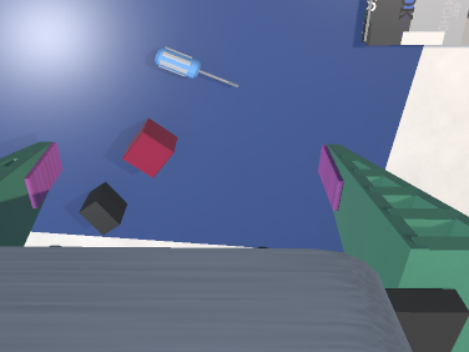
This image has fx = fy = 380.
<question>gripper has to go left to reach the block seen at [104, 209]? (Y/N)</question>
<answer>Y.</answer>
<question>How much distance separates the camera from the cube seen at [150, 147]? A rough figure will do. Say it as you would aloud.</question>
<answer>Thirty-five centimetres.</answer>
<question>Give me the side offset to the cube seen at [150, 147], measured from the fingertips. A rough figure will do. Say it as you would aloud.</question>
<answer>Left: six centimetres.</answer>
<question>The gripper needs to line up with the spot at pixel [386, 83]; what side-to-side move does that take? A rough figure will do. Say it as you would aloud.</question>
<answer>Right: seventeen centimetres.</answer>
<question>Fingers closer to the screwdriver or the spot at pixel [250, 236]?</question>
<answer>The screwdriver.</answer>
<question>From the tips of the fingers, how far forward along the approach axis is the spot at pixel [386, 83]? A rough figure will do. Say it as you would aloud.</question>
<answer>Twenty-four centimetres.</answer>
